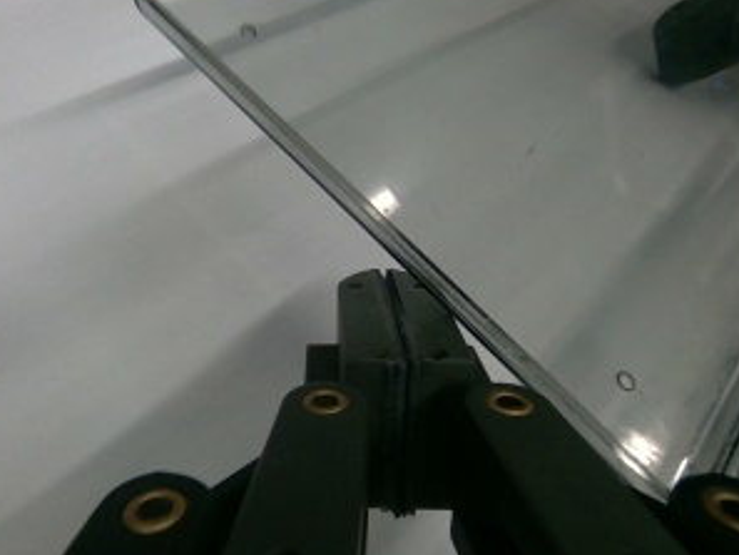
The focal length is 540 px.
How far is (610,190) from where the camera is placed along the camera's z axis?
175 millimetres

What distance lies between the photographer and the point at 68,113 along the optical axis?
130mm

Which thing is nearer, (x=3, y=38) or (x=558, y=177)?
(x=3, y=38)

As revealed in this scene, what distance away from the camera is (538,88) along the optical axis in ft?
0.628

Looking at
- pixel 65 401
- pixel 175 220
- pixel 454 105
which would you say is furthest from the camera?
pixel 454 105

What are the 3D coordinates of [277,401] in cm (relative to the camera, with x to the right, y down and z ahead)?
(-1.9, 2.5, 10.9)

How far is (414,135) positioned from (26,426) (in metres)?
0.123

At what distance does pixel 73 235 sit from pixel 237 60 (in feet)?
0.239

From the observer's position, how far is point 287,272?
12.5 centimetres

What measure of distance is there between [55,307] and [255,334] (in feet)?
0.133

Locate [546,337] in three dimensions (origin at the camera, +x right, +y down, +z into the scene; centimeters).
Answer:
(4.4, 1.5, 13.8)

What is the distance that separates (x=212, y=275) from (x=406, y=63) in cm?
10.2

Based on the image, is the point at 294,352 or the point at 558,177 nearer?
the point at 294,352

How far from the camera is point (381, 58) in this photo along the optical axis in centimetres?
17.6

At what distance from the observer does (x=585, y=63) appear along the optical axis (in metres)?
0.208

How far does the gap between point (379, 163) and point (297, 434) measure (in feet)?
0.339

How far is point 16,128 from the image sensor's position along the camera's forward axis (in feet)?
0.403

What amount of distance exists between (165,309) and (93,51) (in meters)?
0.081

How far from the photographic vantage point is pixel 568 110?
0.190 metres

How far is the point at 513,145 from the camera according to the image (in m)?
0.173

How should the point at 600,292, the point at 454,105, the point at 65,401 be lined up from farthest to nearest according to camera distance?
the point at 454,105, the point at 600,292, the point at 65,401

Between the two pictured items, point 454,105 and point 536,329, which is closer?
point 536,329

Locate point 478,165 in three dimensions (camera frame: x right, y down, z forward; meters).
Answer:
(0.032, -0.033, 0.163)
